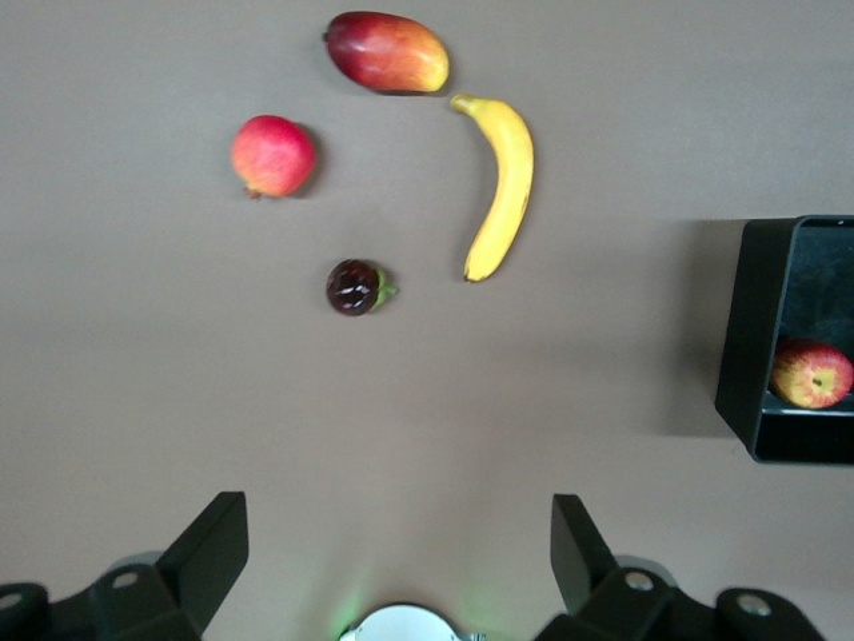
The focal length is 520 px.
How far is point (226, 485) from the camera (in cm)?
67.7
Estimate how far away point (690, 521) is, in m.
0.640
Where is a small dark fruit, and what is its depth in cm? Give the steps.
Location: (360, 287)
Edge pixels: (331, 304), (381, 269)
Size in the image = √((381 - 331)² + (304 - 269)²) = 61 px
True size ≈ 6.5 cm
Depth = focal length × true size / size in the image = 520 × 6.5 / 61 = 55.4 cm
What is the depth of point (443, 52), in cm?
49.6
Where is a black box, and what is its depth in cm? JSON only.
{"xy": [775, 257], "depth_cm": 47.4}
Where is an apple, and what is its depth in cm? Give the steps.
Location: (810, 373)
Edge pixels: (806, 408), (819, 342)
Size in the image = √((819 - 806)² + (408 - 342)²) = 67 px
True size ≈ 6.8 cm
Depth = focal length × true size / size in the image = 520 × 6.8 / 67 = 52.8 cm
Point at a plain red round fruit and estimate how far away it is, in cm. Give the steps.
Location: (271, 150)
Edge pixels: (231, 156), (314, 156)
Size in the image = 314 - 231 = 83 px
True size ≈ 8.0 cm
Depth = focal length × true size / size in the image = 520 × 8.0 / 83 = 50.1 cm
